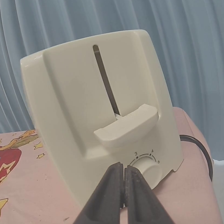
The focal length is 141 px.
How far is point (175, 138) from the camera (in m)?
0.141
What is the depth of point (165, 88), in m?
0.130
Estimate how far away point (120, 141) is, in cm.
8.9
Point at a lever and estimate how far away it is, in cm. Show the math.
Position in the image: (125, 127)
Opposite edges: (99, 141), (157, 112)
Apparent size = √((157 - 99)² + (141 - 112)²) = 65 px
Actual size ≈ 4.5 cm
Distance = focal length × actual size / apparent size = 141 × 4.5 / 65 = 9.8 cm
